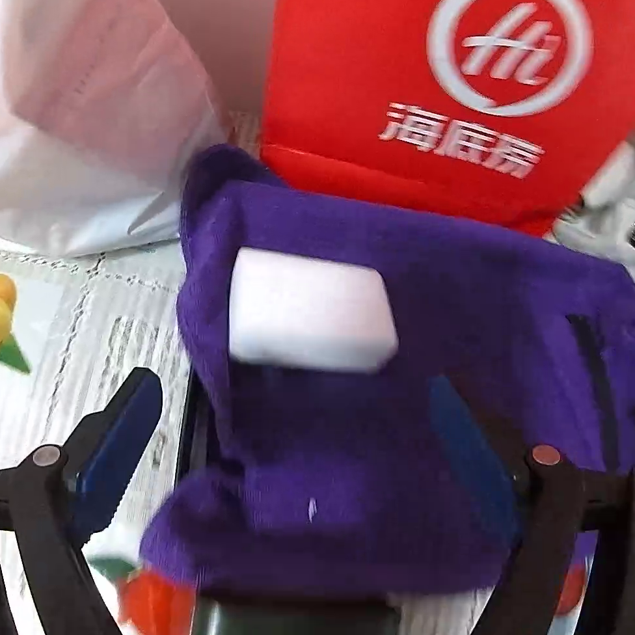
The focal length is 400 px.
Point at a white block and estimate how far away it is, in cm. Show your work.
Pixel: (314, 313)
Endpoints: (308, 369), (320, 259)
Apparent size = sqrt((320 - 308)**2 + (369 - 259)**2) = 111 px
Real size ~ 5.7 cm
Distance = focal length * real size / apparent size = 400 * 5.7 / 111 = 20.5 cm
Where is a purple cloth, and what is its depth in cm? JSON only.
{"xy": [369, 401], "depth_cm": 20.7}
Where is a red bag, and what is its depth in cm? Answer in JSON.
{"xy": [467, 10], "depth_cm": 14.1}
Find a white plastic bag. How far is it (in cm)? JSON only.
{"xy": [12, 43], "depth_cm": 8.4}
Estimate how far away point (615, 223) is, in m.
0.252
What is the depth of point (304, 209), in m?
0.231
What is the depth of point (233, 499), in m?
0.161
